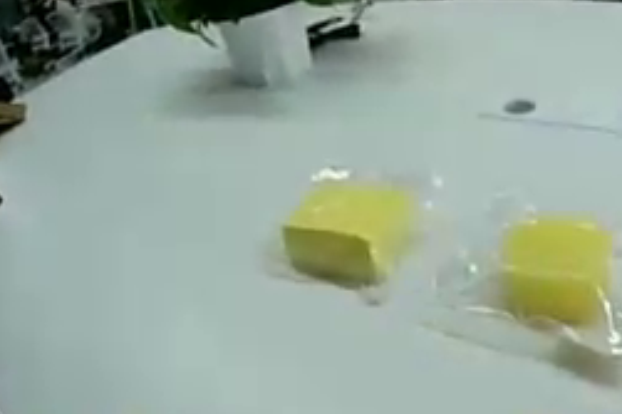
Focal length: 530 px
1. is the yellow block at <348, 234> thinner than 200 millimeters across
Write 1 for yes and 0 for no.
1
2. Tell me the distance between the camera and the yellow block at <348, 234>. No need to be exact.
396 millimeters
